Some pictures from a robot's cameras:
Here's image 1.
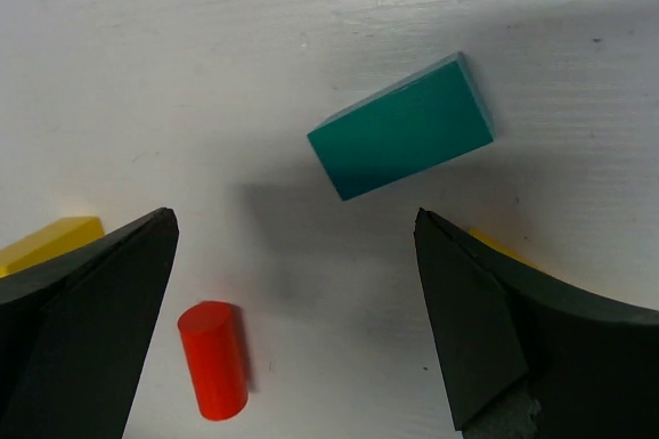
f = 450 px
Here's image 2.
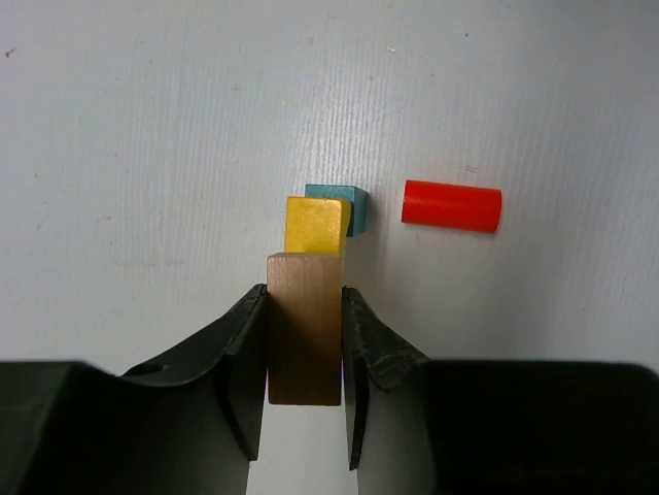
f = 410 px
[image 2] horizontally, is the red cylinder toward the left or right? Right.
